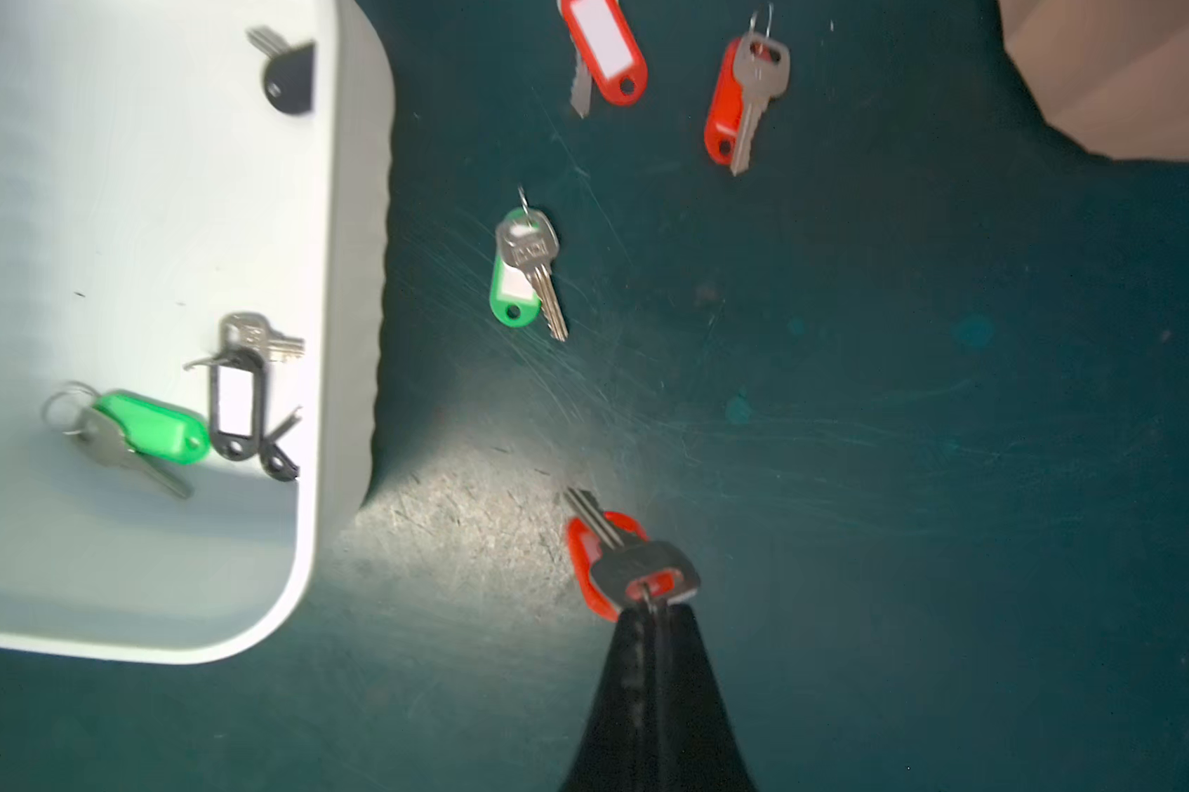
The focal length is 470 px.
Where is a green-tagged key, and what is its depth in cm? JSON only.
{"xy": [165, 432], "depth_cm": 21.0}
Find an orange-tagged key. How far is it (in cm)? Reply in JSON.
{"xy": [600, 31], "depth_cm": 19.6}
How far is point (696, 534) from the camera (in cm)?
23.6
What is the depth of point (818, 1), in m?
0.201
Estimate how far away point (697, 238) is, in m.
0.214
